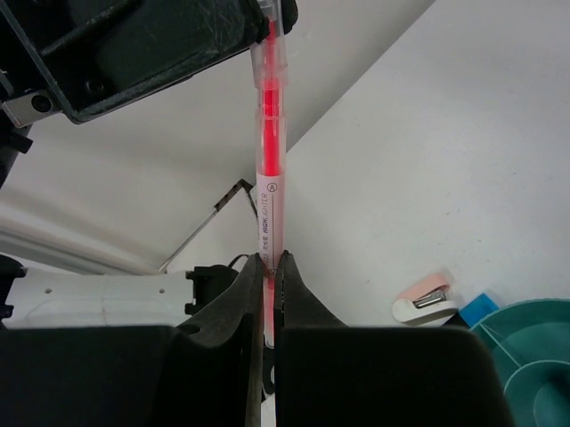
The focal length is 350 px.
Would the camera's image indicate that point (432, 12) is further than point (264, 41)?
Yes

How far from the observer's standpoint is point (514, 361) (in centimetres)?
24.2

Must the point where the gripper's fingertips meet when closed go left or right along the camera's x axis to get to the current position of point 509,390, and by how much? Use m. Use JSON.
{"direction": "right", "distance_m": 0.147}

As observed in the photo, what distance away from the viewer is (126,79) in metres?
0.120

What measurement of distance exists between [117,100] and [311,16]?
0.541 metres

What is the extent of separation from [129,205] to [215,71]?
0.318 metres

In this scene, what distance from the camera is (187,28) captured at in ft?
0.308

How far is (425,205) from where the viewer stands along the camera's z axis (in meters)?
0.438

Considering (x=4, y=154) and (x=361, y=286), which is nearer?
(x=4, y=154)

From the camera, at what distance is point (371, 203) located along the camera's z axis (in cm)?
49.6

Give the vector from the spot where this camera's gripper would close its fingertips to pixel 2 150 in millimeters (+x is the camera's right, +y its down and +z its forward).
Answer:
(-162, -57, 55)

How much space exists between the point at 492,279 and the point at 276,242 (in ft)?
1.032

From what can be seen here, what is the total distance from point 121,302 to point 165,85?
0.352 m

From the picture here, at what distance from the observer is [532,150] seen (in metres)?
0.378

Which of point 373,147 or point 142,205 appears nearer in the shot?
point 373,147

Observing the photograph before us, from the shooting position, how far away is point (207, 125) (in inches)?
25.06

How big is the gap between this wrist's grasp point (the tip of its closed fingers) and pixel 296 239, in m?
0.420

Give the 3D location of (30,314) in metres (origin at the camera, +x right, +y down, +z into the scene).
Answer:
(-0.267, 0.103, 0.362)

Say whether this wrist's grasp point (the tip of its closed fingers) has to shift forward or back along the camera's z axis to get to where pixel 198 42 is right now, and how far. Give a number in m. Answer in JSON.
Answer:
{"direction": "back", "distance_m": 0.055}

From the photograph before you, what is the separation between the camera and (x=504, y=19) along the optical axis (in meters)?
0.469

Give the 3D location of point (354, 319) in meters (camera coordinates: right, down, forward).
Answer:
(0.086, 0.130, 0.441)

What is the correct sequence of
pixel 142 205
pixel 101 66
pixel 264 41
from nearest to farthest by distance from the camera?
1. pixel 264 41
2. pixel 101 66
3. pixel 142 205

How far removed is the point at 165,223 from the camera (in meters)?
0.756

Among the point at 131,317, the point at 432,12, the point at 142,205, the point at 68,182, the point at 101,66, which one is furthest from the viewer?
the point at 142,205

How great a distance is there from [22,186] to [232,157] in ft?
1.214

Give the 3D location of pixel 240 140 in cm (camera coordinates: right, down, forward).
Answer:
(-8.8, -14.4, 67.7)

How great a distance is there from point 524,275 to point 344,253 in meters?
0.216
